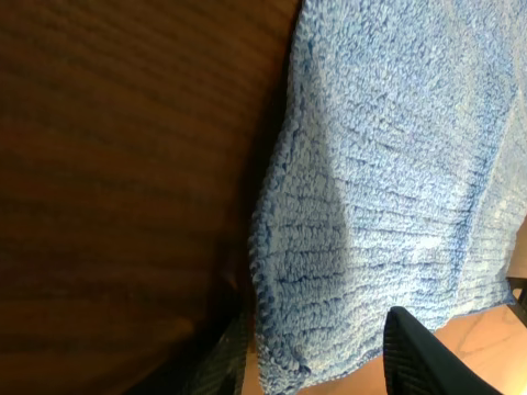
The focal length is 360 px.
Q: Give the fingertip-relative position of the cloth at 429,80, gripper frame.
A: 4.7cm right, 5.2cm up, 7.5cm forward
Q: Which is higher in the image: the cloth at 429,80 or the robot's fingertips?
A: the cloth at 429,80
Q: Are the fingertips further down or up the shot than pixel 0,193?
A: down
